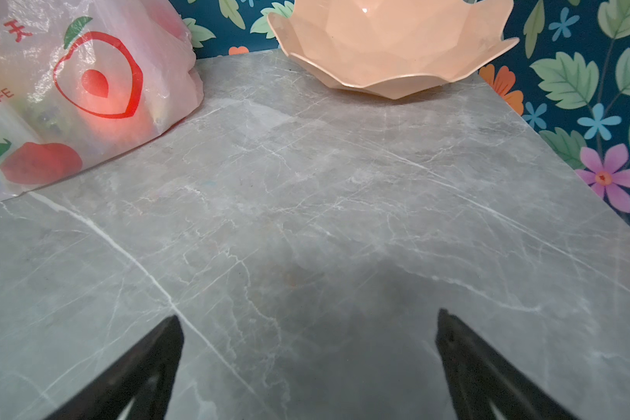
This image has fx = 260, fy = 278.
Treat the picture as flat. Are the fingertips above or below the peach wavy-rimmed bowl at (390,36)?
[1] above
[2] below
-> 2
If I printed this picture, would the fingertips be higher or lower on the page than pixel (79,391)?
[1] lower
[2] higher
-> 2
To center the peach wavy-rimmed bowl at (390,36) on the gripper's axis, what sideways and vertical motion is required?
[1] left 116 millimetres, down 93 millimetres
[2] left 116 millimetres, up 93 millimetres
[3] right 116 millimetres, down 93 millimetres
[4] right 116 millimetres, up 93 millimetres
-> 4
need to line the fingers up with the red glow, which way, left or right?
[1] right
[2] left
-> 2
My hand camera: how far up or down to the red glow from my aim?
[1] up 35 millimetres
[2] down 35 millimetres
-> 1
